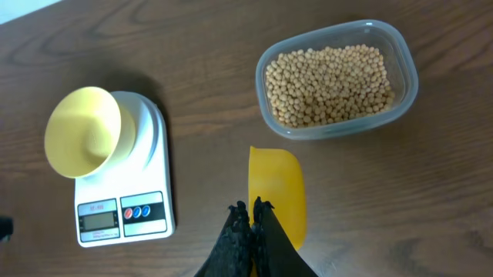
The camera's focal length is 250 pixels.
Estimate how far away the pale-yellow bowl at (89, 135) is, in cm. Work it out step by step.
Actual size ≈ 12.1 cm
Edge pixels: (45, 152), (127, 111)
Size in pixels = √((127 - 45)² + (152 - 111)²) = 92 px
Depth = focal length × actual size / size in pixels = 250 × 12.1 / 92 = 32.9 cm
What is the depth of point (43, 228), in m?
0.398
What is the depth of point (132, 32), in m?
0.442
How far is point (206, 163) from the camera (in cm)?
35.5
